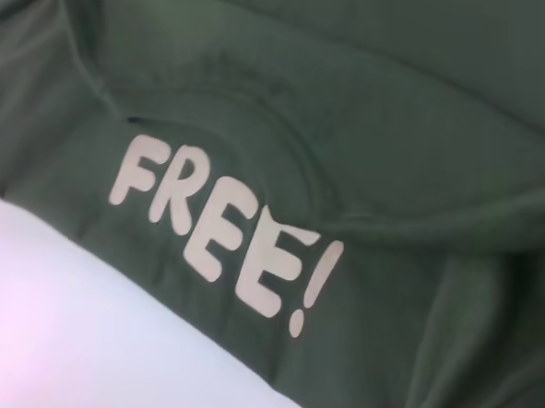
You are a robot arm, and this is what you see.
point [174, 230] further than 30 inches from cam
No.

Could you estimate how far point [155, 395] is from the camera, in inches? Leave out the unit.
12.3

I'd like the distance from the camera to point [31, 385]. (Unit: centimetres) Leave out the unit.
36.7

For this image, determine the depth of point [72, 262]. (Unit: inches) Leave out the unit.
14.6

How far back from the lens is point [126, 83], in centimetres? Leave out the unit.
37.2

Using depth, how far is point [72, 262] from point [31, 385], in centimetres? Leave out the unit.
8.3

